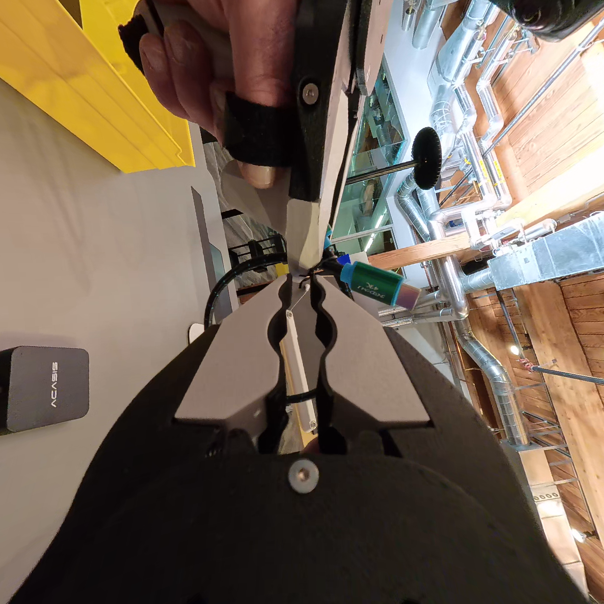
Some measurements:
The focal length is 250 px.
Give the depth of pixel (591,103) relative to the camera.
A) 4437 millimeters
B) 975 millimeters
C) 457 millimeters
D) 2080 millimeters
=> D)
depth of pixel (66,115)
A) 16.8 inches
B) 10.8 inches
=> B)
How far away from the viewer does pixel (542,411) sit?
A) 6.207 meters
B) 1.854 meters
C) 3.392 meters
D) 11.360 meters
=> C)
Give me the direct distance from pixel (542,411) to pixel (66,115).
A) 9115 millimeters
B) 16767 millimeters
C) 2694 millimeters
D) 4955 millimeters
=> D)
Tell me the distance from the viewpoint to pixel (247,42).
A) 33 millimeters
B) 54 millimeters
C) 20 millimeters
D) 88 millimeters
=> D)
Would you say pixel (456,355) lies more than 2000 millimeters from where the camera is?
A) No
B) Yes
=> B)
